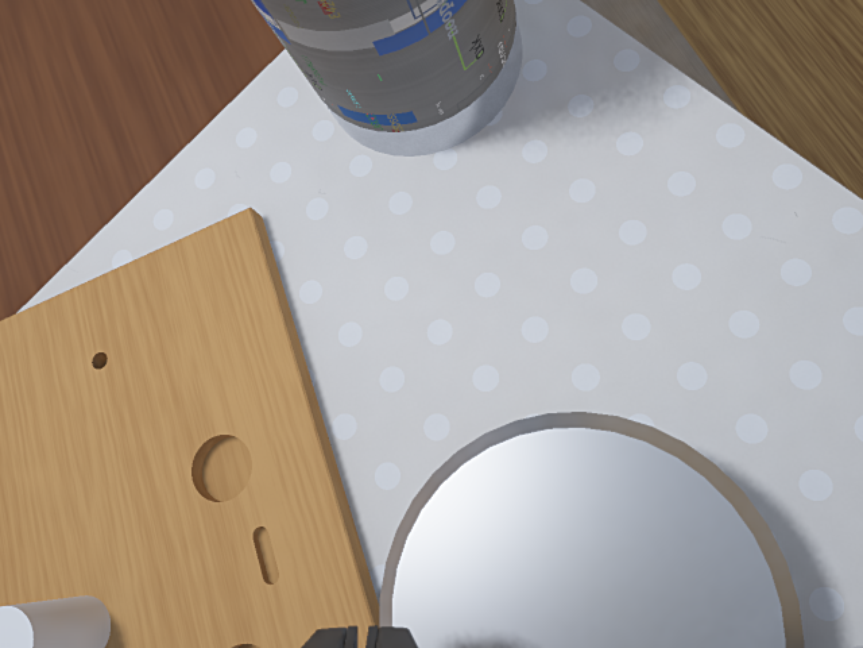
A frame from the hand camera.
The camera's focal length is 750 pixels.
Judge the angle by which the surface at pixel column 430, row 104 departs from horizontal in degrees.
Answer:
90
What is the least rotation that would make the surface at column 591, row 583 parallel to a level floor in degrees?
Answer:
0
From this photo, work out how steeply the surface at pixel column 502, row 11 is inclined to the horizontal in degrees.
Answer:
90
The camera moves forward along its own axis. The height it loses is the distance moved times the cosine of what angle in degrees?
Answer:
20
